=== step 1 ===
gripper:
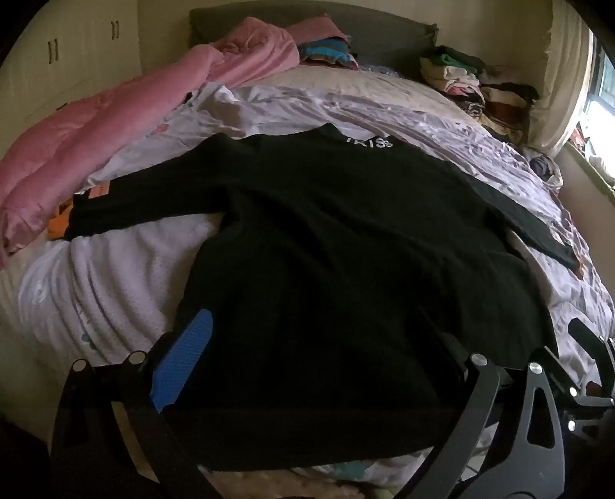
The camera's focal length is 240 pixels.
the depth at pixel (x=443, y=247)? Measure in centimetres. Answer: 23.8 centimeters
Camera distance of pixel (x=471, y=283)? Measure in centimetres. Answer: 20.3 centimeters
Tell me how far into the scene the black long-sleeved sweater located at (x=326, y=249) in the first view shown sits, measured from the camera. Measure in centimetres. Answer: 21.6 centimeters
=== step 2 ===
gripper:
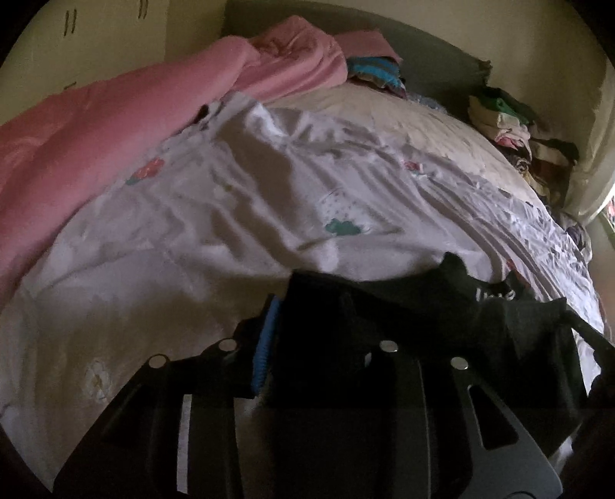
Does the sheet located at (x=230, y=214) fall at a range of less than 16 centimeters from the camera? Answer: no
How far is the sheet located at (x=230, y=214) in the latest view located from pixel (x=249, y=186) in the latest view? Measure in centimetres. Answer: 5.7 centimeters
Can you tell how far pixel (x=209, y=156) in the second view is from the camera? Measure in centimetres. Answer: 31.7 centimeters
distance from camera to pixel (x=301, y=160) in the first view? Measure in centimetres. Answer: 31.3 centimeters
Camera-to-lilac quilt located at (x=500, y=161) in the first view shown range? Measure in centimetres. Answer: 49.8 centimeters
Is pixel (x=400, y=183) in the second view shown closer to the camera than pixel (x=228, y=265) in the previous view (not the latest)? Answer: no
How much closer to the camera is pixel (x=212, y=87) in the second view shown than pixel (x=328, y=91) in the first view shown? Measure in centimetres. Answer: 38.8 centimeters
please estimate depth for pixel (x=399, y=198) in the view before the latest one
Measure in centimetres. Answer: 28.8 centimeters
